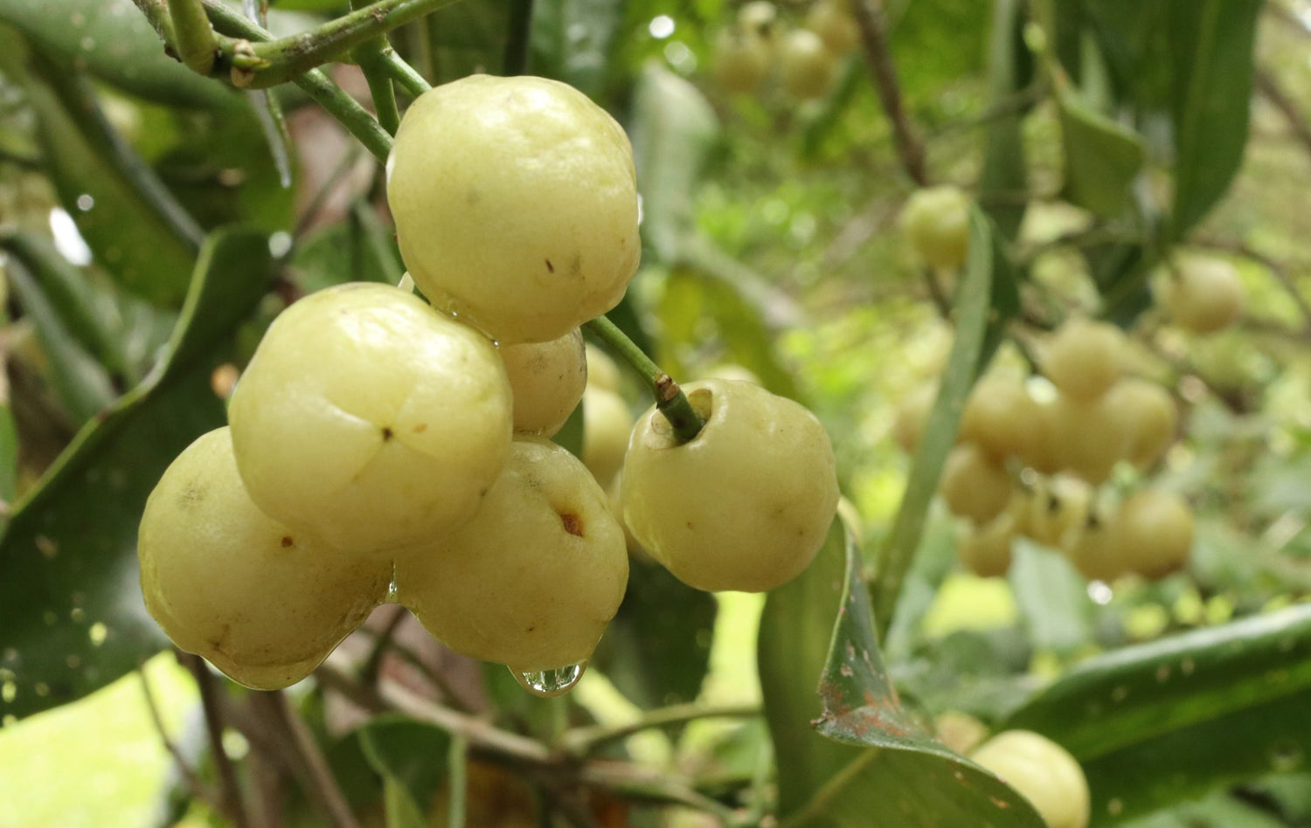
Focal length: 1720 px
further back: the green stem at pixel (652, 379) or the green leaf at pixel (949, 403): green leaf
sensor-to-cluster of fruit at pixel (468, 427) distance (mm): 145
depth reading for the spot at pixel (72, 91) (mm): 289
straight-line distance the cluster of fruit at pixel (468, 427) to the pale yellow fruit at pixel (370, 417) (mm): 8
